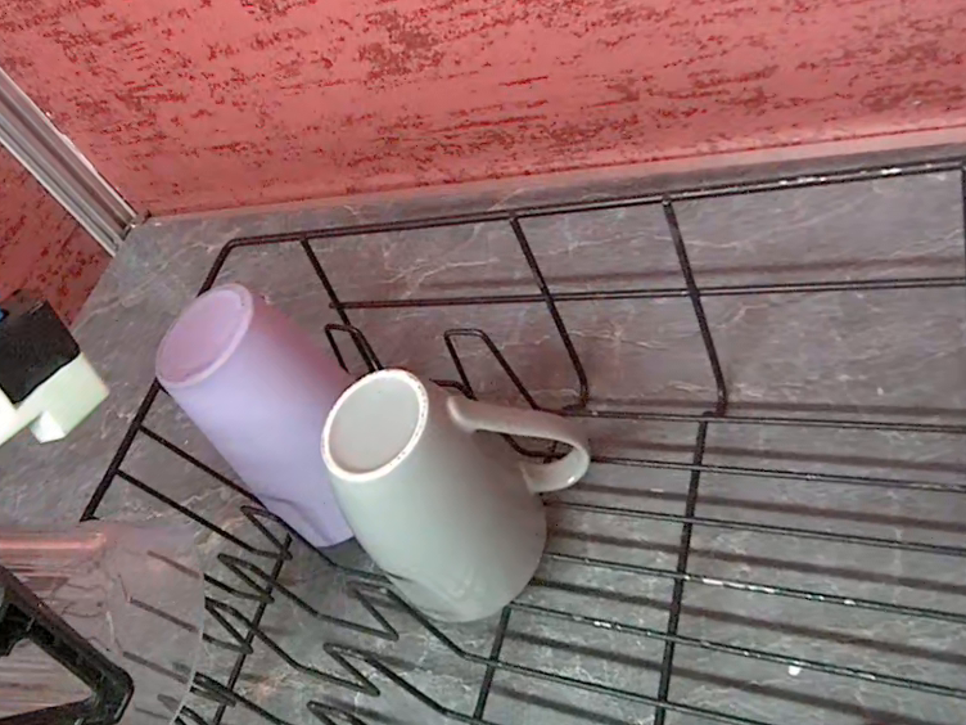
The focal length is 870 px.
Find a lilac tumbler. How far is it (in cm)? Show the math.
Position in the image: (244, 369)
Opposite edges: (226, 460), (334, 361)
Span in pixels = √((334 − 226)² + (460 − 361)²) = 147 px
Real span ≈ 7.1 cm
Depth = focal length × real span / span in pixels = 870 × 7.1 / 147 = 42.0 cm
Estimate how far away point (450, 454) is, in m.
0.363
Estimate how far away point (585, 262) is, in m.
0.553
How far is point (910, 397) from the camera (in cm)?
40.2
